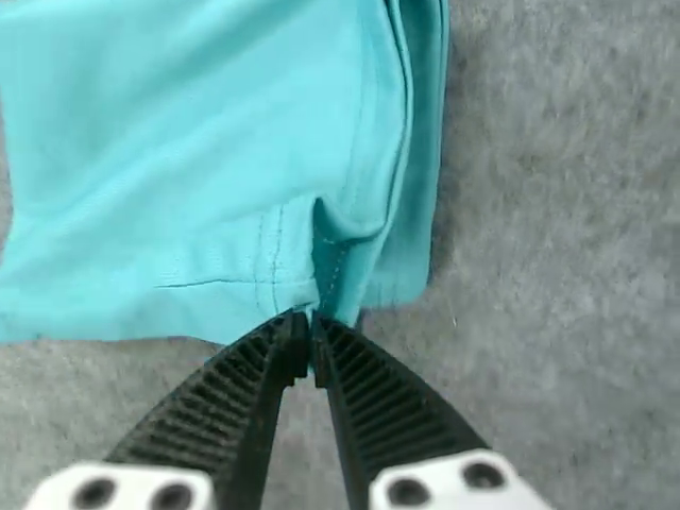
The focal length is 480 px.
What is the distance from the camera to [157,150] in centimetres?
18.6

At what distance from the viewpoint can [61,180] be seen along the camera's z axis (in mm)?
194

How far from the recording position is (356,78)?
0.174 m

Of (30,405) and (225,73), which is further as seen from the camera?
(30,405)

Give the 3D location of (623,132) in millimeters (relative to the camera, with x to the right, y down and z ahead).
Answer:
(109, -44, 182)

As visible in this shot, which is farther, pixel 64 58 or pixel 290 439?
pixel 290 439

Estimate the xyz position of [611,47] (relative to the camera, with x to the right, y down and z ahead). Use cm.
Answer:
(10.1, -7.4, 17.6)

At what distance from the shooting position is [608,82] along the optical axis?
178 mm

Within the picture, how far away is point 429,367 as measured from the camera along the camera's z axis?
0.217m

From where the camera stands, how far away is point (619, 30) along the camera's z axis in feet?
0.570

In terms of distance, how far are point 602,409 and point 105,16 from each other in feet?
0.841

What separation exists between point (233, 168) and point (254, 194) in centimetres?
1.4

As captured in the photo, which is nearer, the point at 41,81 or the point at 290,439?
the point at 41,81

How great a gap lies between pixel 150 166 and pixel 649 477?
254 mm

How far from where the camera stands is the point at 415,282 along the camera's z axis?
0.202 m

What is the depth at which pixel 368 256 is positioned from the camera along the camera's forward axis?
0.547 feet

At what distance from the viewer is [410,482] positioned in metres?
0.075

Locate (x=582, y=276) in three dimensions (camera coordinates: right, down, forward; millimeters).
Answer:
(101, 11, 197)

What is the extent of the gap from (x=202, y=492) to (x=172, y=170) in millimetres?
137

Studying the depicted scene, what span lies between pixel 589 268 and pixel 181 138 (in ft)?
0.556

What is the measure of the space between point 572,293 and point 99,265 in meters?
0.193
